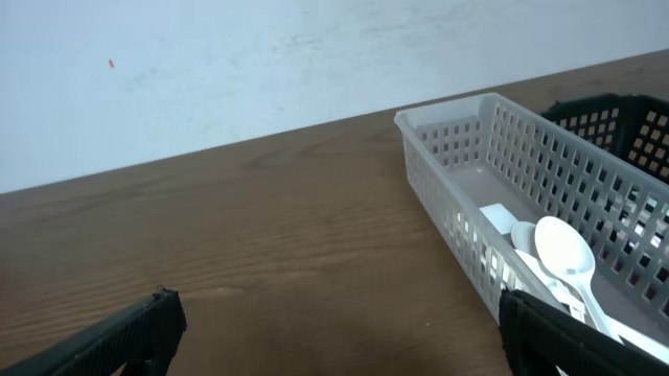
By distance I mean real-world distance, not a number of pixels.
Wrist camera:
What distance is there between the spot at pixel (223, 338) and the spot at pixel (371, 324)? -> around 122 mm
Can you tell how far the spot at pixel (371, 324) is from the camera? -> around 271 mm
Of the spot at pixel (509, 205) and the spot at pixel (606, 43), which one is farther from the camera? -> the spot at pixel (606, 43)
What's the distance to the spot at pixel (79, 201) from the camera position? -> around 505 mm
I'm trying to figure out if the spot at pixel (223, 338) or the spot at pixel (343, 204) is closer to the camera. Which? -> the spot at pixel (223, 338)
the depth at the spot at pixel (427, 330)? -> around 261 mm
